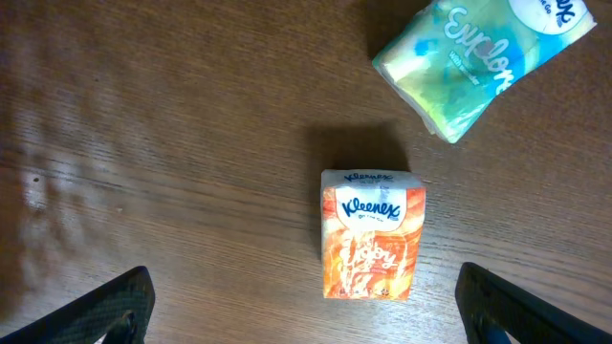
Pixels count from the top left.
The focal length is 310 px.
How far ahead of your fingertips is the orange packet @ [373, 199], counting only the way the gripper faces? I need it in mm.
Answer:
63 mm.
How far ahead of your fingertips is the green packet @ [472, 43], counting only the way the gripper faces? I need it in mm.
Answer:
67 mm.
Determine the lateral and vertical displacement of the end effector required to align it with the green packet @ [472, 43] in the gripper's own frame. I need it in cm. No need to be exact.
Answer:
7 cm right, 6 cm up.
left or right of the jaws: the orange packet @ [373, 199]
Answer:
Right.
